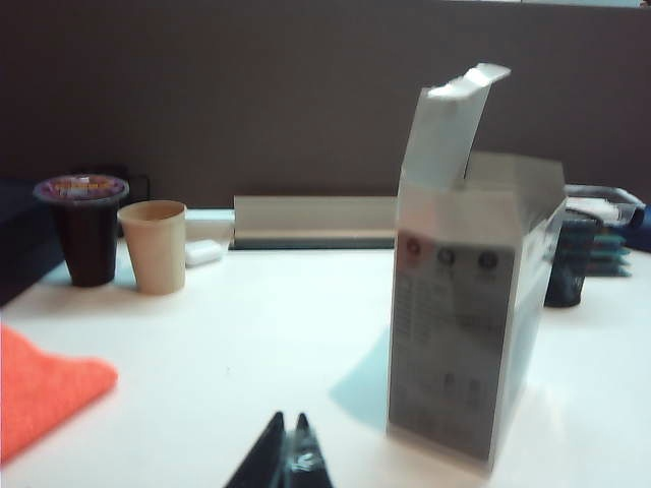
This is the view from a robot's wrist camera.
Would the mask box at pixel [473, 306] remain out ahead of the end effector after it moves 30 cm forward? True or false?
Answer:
False
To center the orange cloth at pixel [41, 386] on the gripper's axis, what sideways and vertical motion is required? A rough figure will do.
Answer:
Left by 23 cm and down by 20 cm
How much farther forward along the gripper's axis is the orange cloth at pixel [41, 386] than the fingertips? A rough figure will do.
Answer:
Approx. 20 cm
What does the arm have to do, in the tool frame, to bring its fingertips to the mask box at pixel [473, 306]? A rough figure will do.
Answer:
Right by 9 cm, down by 9 cm and forward by 16 cm
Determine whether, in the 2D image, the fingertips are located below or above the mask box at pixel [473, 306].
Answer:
Below
